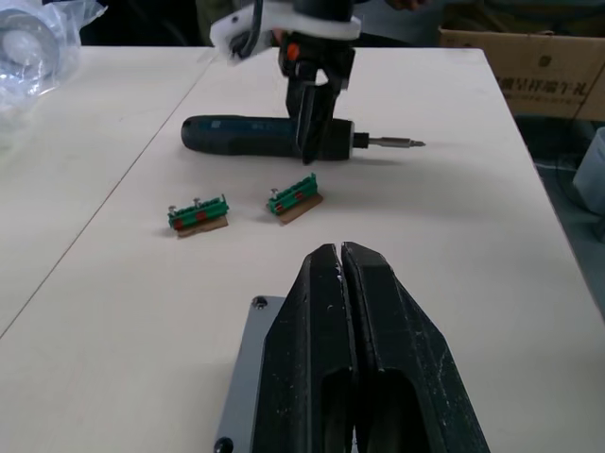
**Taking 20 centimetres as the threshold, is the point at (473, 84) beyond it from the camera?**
yep

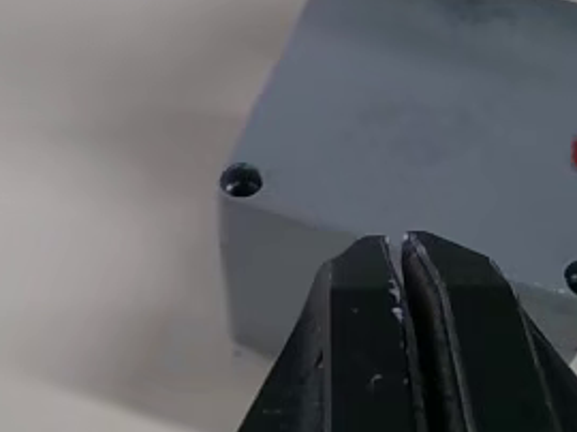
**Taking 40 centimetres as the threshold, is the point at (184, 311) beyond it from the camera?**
nope

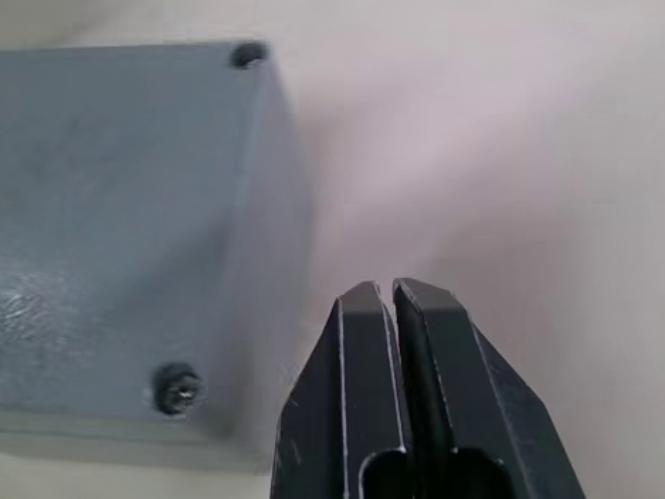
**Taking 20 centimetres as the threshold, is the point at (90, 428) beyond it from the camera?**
nope

